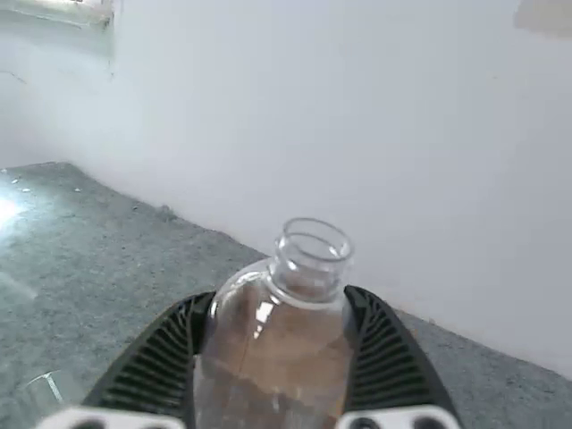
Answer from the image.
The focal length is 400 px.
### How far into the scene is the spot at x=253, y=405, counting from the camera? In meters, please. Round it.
0.11 meters

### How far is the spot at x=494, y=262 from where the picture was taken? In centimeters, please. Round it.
49 centimeters

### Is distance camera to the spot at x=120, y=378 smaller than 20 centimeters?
yes

